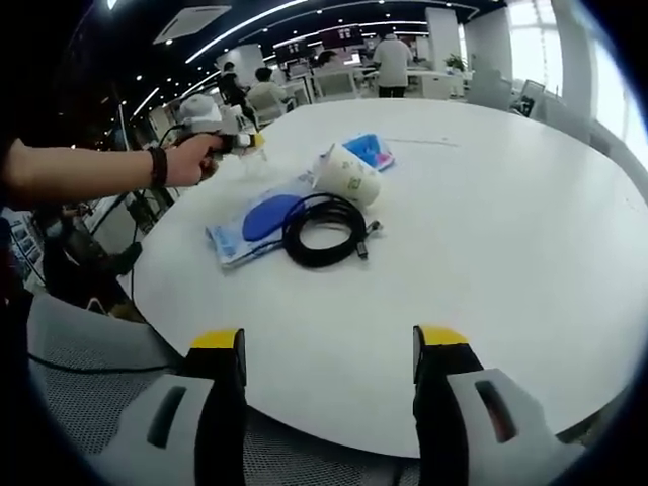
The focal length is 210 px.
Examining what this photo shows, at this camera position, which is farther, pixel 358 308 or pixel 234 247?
pixel 234 247

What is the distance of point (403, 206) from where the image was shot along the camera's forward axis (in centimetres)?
29.6

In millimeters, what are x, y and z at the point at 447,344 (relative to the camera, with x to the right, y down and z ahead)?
(56, 49, 80)

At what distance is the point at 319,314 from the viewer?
20.9 cm

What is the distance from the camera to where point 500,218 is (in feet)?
0.776

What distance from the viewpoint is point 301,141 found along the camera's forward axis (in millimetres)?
583

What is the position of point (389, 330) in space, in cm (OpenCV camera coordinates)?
(5.8, 8.4, 18.1)

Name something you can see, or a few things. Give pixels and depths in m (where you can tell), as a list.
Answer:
- mesh chair (100, 354)
- blue packet (370, 153): 0.391 m
- flat blue-and-white pouch (253, 224): 0.320 m
- black coiled cable (324, 231)
- tipped paper cup (348, 177): 0.266 m
- bottle (255, 154): 0.430 m

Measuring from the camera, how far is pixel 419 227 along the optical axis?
26.0 centimetres

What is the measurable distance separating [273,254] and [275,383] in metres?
0.166

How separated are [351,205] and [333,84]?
2.369 m

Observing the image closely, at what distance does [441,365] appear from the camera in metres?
0.067

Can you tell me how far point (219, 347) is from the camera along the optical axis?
0.266 feet

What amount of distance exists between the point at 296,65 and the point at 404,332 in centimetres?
389.8

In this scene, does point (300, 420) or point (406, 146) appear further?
point (406, 146)

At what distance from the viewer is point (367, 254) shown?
9.29 inches

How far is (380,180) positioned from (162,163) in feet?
1.019

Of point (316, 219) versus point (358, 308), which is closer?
point (358, 308)
